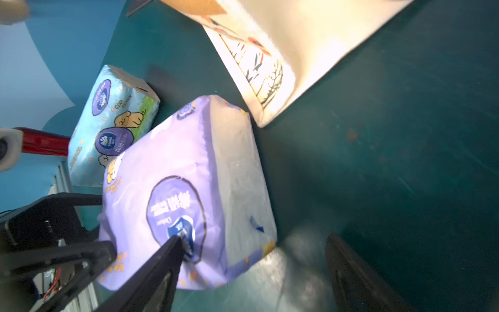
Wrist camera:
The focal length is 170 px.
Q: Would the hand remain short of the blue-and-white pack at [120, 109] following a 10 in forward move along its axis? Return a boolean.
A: False
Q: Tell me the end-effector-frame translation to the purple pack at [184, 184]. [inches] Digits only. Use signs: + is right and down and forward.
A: -1, -1, 1
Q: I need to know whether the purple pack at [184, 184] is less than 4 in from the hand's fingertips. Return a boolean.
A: True
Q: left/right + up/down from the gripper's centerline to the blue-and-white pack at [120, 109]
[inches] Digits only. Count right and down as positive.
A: -6, -1
